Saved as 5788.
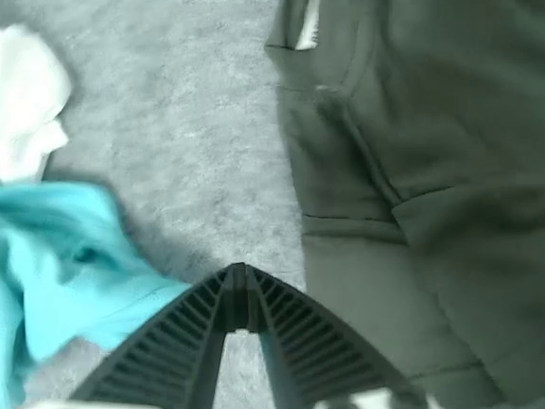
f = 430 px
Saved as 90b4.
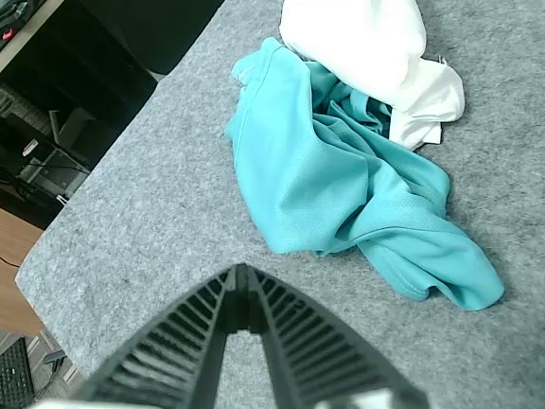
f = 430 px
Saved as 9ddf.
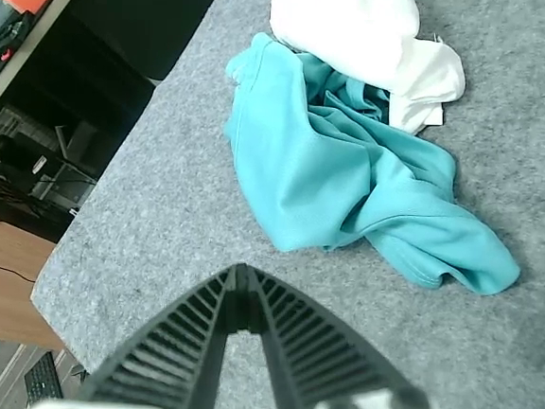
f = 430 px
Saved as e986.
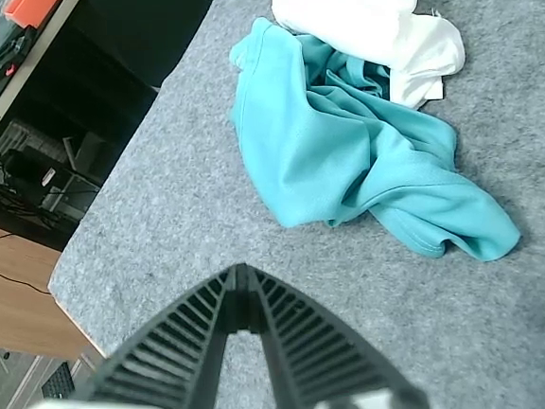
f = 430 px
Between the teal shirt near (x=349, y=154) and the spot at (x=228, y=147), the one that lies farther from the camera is the spot at (x=228, y=147).
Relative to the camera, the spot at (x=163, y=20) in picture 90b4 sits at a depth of 75.7 centimeters.
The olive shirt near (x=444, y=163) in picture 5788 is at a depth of 18.6 centimeters.
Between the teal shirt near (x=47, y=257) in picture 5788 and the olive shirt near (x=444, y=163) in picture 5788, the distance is 17.1 centimeters.
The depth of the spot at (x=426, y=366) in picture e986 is 22.0 centimeters.
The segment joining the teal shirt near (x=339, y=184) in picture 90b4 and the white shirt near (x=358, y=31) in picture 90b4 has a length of 12.3 centimeters.
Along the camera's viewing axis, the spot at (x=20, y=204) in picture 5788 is 19.9 centimeters out.
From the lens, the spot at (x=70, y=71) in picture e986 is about 93.5 centimeters away.
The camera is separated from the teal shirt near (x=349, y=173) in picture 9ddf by 24.2 centimeters.
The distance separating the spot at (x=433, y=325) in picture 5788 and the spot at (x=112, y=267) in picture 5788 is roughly 14.3 centimeters.
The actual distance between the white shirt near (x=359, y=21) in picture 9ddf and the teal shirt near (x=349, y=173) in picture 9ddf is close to 11.4 centimeters.
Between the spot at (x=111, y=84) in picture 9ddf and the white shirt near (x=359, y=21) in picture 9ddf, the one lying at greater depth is the spot at (x=111, y=84) in picture 9ddf.
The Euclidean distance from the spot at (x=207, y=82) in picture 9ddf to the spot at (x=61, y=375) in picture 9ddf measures 141.1 centimeters.
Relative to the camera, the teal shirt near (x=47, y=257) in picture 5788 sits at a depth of 17.4 centimeters.
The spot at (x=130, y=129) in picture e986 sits 106.6 centimeters from the camera.
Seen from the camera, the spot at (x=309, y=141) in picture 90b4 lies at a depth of 24.3 centimeters.
